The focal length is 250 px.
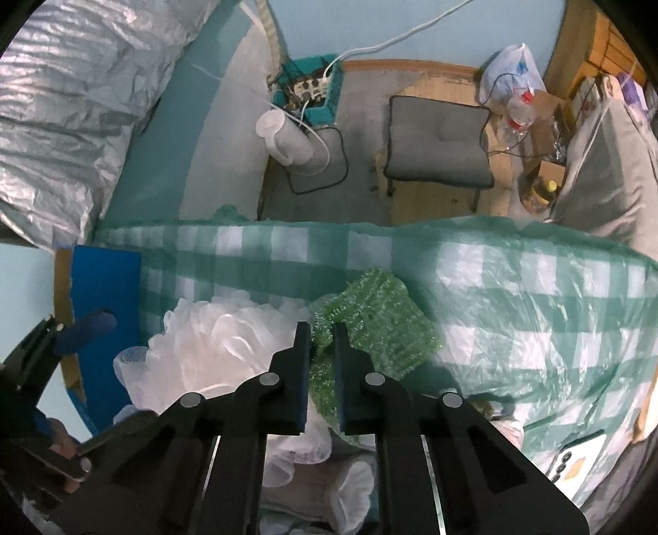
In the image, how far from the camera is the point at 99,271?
23.9 cm

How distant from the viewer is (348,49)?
2.613 feet

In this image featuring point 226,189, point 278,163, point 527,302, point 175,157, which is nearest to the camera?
point 527,302

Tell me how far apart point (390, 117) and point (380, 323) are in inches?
27.18

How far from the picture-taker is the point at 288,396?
75mm

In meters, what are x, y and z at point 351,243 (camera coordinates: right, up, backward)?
(0.025, 0.017, -0.191)

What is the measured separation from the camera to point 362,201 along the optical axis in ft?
2.992

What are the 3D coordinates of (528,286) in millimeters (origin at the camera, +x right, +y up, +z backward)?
(153, -15, -137)

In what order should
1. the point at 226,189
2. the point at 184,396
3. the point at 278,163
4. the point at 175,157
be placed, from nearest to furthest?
the point at 184,396
the point at 175,157
the point at 226,189
the point at 278,163

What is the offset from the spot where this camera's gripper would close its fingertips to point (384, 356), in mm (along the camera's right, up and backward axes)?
(39, -18, -14)

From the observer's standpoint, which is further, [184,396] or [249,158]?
[249,158]

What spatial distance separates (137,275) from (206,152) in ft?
1.880

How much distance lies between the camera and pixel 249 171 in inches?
36.45

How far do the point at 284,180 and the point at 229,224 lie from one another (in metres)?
0.856

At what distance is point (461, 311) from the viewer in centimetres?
15.8

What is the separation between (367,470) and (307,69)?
4.384 ft

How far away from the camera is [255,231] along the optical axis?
225mm

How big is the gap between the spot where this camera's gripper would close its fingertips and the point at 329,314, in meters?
0.015

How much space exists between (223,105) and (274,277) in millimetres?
812

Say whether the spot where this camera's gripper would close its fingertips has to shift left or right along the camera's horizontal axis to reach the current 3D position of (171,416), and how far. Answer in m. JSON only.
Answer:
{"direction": "left", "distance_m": 0.045}

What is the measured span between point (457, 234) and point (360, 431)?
148 mm

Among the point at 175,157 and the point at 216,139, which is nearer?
the point at 175,157

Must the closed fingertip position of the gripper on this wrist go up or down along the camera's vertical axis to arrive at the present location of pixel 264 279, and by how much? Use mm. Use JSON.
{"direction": "up", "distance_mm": 25}

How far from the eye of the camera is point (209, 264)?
9.66 inches

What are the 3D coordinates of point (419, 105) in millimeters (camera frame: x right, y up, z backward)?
(285, 449, -567)

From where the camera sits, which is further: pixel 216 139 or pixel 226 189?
pixel 226 189

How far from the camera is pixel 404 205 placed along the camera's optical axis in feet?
2.752
